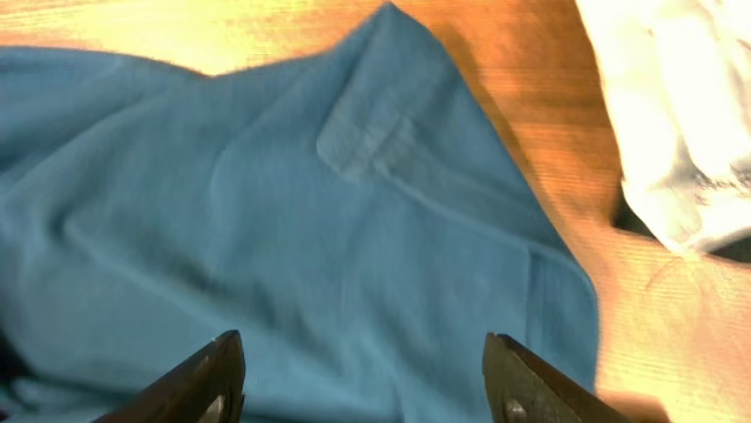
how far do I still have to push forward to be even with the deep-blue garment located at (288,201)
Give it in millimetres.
It's 124 mm.
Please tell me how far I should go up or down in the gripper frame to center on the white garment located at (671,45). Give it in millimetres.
A correction of 69 mm up.
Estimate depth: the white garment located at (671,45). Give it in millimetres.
Looks like 115 mm.
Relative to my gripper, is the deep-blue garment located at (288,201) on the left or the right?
Left, that's it.
